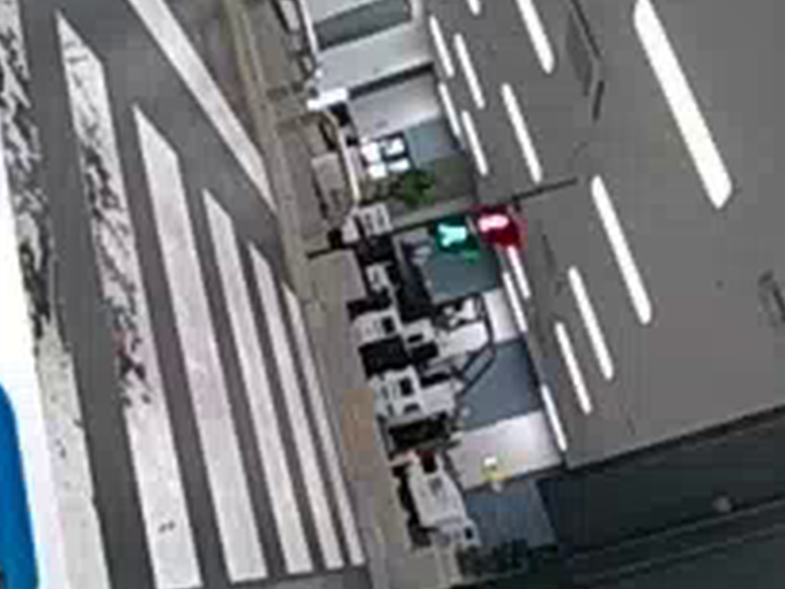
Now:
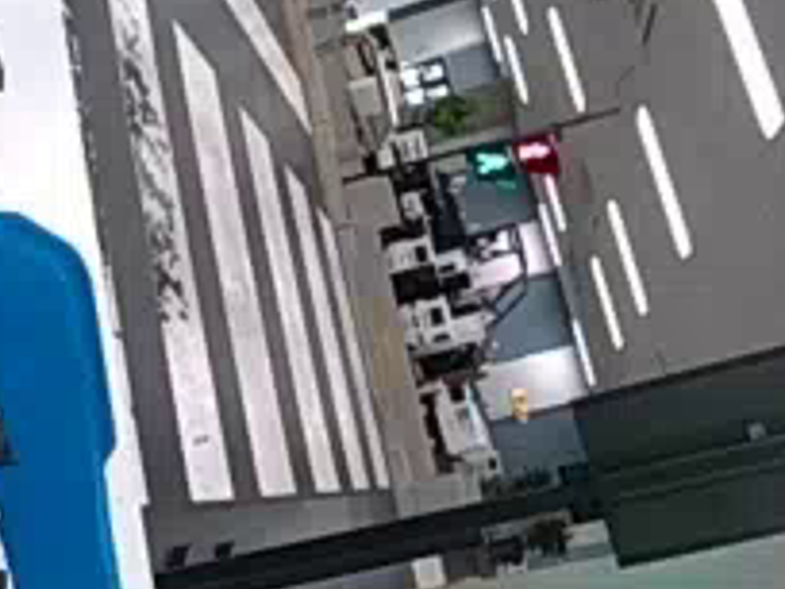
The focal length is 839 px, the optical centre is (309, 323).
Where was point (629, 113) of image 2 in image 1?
[584, 184]
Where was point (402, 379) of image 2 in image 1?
[373, 452]
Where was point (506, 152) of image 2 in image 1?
[466, 223]
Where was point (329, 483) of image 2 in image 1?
[301, 563]
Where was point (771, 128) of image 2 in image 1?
[720, 198]
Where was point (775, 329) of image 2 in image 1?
[738, 391]
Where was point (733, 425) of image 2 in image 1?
[700, 500]
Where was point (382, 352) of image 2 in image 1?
[353, 426]
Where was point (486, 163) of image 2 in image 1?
[448, 235]
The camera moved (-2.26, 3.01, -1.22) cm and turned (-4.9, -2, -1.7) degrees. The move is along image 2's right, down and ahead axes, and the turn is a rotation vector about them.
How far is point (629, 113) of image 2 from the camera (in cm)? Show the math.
In image 1: (584, 184)
Lens distortion: small
Corrected for the turn = (584, 184) rotated by (4.9, 2, 1.7) degrees = (627, 116)
Parallax in y = 116 - 113 = 3 px, too small to triangulate
Estimated depth ≈ 665.8 cm
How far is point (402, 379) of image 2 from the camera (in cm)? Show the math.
In image 1: (373, 452)
Lens distortion: small
Corrected for the turn = (373, 452) rotated by (4.9, 2, 1.7) degrees = (399, 382)
Parallax in x = 399 - 402 = -3 px, too small to triangulate
Estimated depth ≈ 758.4 cm
